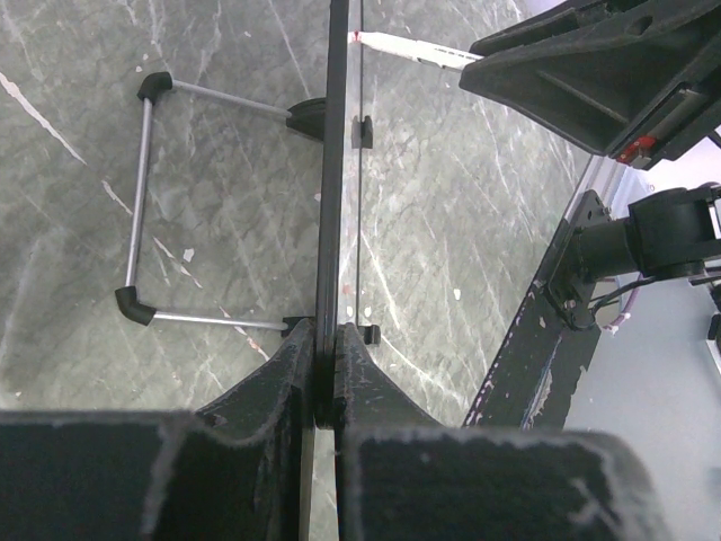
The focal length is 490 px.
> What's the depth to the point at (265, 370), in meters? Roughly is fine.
Looks like 0.10 m.
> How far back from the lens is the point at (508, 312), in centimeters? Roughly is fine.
48 cm, roughly.
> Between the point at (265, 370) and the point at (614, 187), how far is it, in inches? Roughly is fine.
Estimated: 28 in.
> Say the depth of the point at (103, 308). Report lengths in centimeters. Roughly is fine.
26 cm, roughly.
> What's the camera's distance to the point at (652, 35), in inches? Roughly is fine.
Around 7 in.
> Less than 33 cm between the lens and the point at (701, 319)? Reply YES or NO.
NO
